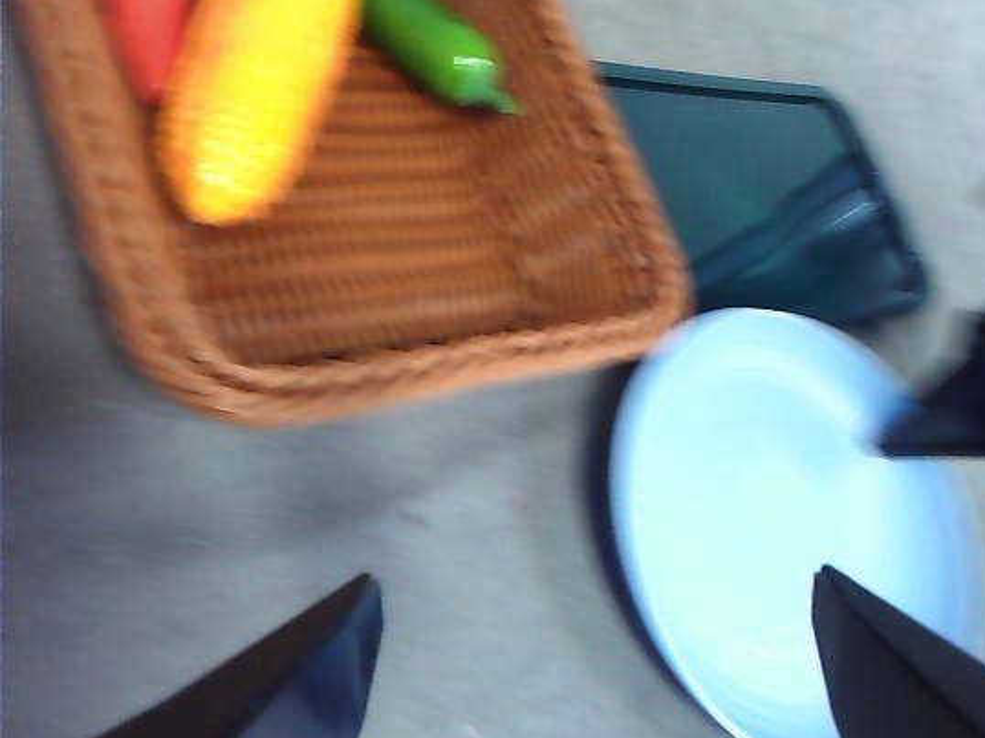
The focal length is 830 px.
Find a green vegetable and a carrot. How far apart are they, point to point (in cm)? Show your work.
Green vegetable: at (431, 35), depth ≈ 34.1 cm
Carrot: at (149, 8), depth ≈ 28.2 cm
Offset across the image ≈ 8.5 cm
Depth offset = 34.1 - 28.2 = 5.9 cm
Straight-line distance = √(offset across the image² + depth offset²) = √(8.5² + 5.9²) = 10.3 cm
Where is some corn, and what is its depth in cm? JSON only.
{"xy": [259, 72], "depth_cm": 27.2}
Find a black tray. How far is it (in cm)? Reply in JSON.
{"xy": [760, 200], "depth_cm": 48.2}
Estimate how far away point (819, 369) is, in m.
0.443
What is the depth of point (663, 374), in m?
0.387
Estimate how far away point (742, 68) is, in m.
0.533
